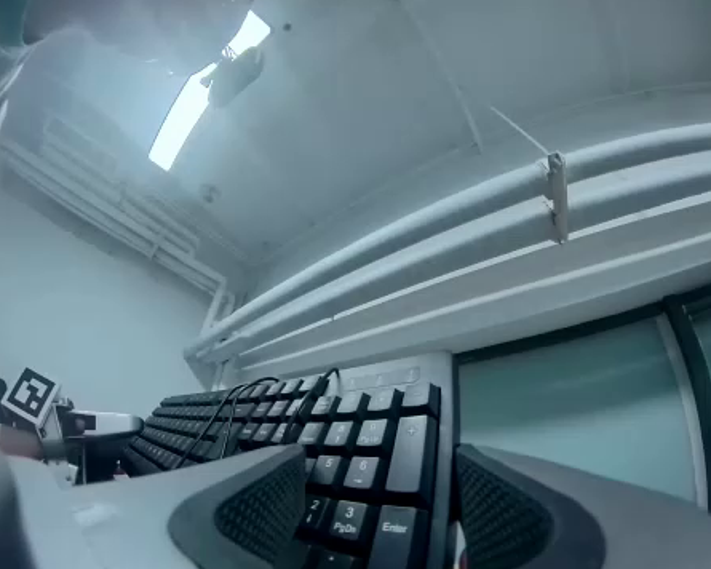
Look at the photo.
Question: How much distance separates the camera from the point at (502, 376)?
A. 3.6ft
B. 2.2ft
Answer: A

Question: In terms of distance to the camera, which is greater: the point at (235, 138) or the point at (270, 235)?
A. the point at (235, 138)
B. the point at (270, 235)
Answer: B

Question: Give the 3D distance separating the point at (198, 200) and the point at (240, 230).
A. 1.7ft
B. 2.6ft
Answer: A

